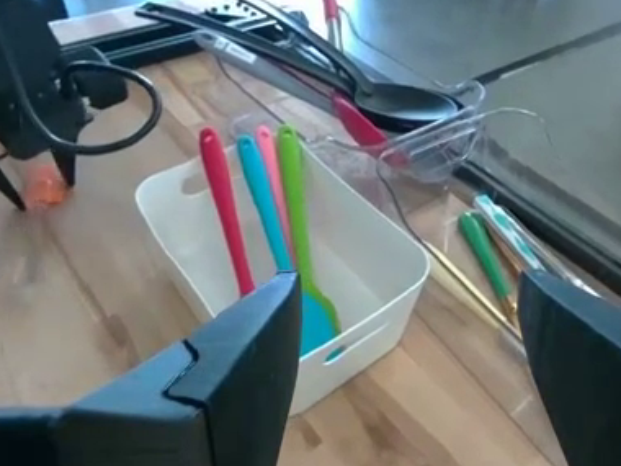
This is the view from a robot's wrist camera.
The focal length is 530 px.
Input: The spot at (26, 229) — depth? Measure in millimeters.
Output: around 490 millimeters
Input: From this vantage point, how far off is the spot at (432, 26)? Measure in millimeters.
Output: around 2750 millimeters
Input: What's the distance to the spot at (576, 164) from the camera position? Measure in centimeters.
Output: around 192 centimeters
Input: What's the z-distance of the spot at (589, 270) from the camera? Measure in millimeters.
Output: around 445 millimeters
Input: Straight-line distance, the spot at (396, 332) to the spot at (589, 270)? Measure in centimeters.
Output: around 20 centimeters
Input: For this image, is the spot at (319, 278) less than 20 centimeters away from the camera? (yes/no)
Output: no
